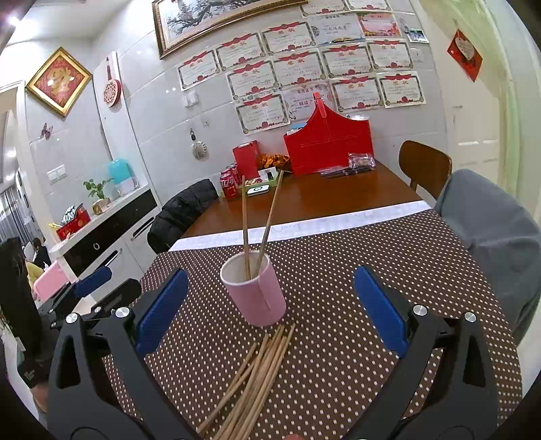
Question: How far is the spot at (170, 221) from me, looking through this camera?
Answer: The spot at (170, 221) appears at a camera distance of 81.0 centimeters.

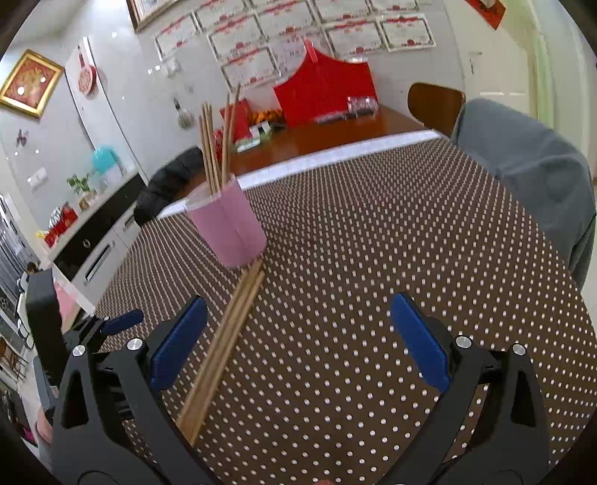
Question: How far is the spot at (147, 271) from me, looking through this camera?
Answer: The spot at (147, 271) appears at a camera distance of 39.4 centimeters.

